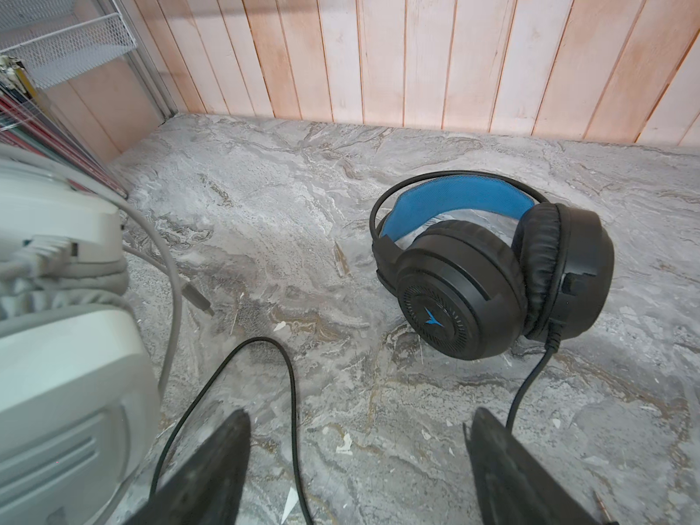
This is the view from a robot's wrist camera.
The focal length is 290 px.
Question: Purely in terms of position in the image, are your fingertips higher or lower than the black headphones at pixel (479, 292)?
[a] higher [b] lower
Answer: [b]

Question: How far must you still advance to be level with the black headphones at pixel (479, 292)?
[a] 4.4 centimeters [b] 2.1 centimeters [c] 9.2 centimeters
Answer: [c]

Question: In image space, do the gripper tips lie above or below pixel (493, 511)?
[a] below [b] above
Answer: [b]

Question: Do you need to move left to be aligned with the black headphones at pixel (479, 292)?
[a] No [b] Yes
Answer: [a]

